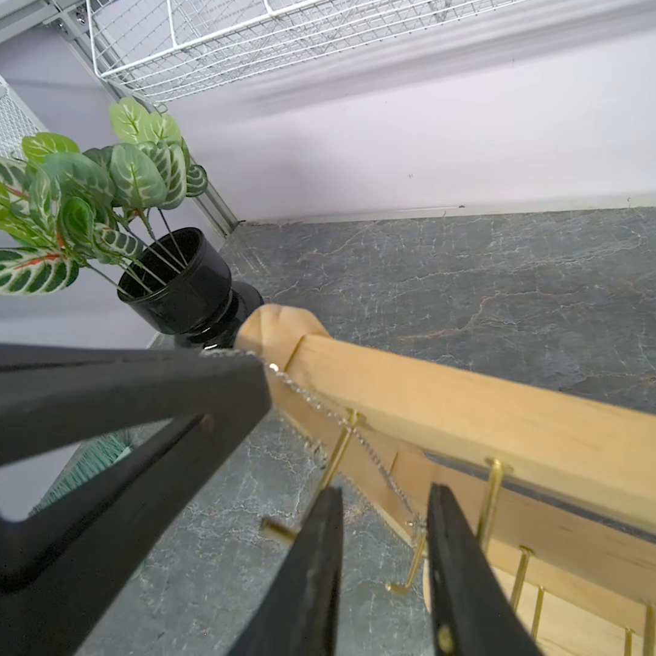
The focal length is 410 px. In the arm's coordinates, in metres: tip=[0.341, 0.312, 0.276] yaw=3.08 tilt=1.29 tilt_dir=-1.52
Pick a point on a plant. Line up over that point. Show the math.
Plant: pixel (67, 198)
Going straight down, the gripper lands: below the picture
Gap right in the picture ≈ -0.256 m
Gap up in the picture ≈ 0.232 m
Picture right, in the arm's axes = (cos(yaw), sin(yaw)) = (cos(3.08), sin(3.08)) = (-0.998, 0.062)
Picture up, in the arm's axes = (-sin(yaw), cos(yaw)) = (-0.062, -0.998)
Move = gap right * picture right + gap up * picture up = -0.256 * (-0.998, 0.062) + 0.232 * (-0.062, -0.998) = (0.241, -0.247) m
Goal = tip + move = (0.341, 0.312) + (0.241, -0.247) = (0.582, 0.065) m
Length of the move = sqrt(0.241^2 + (-0.247)^2) = 0.345 m
Lined up to begin with (within 0.02 m)? 0.345 >= 0.02, so no
